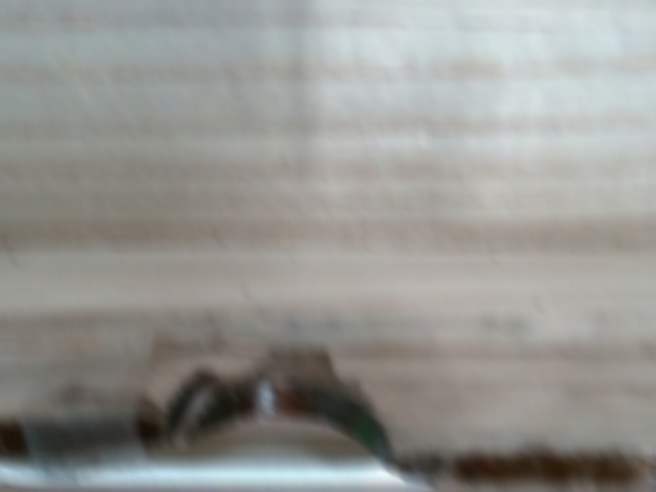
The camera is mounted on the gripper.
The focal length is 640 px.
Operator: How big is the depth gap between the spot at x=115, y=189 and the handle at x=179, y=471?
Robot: 1.2 inches
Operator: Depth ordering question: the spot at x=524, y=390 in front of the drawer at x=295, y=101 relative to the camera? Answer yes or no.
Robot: yes
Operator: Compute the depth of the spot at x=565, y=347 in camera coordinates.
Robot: 5.4 inches
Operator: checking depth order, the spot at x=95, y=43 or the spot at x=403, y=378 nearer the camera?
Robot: the spot at x=403, y=378
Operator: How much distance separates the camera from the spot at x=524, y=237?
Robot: 6.7 inches
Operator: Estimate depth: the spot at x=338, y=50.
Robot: 6.1 inches
